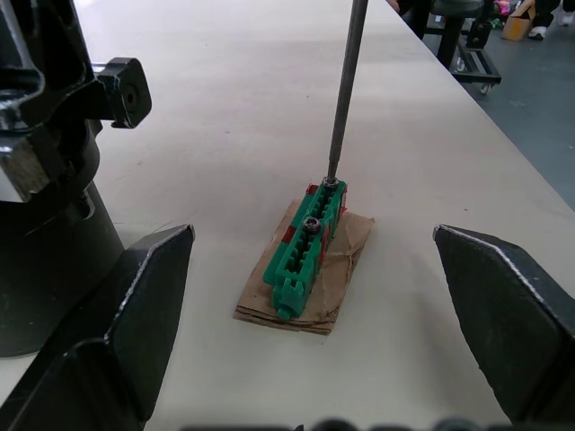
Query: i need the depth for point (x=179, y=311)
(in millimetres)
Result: 90mm.
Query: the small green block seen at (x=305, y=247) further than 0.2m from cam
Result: No.
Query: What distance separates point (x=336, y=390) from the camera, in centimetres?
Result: 8.2cm.
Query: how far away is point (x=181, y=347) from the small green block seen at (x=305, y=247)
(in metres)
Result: 0.042m.
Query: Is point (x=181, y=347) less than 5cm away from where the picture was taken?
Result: No.
